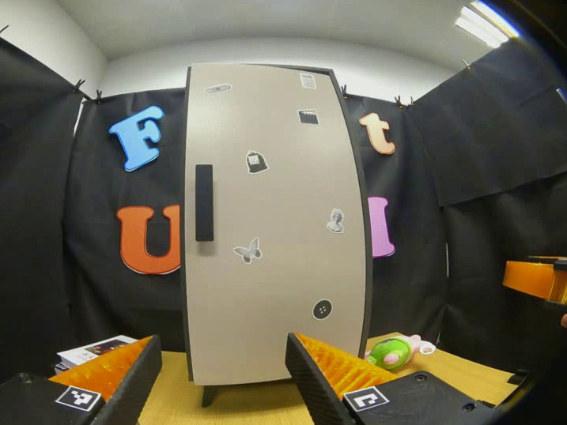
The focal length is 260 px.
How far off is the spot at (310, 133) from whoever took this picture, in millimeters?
495 millimeters
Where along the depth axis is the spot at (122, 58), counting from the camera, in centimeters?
129.9 centimeters
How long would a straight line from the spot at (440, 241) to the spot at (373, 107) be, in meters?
0.820 meters
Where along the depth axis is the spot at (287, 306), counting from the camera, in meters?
0.395 meters
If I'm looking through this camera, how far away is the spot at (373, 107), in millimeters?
1184 millimeters
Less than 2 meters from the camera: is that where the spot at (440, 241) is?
Yes
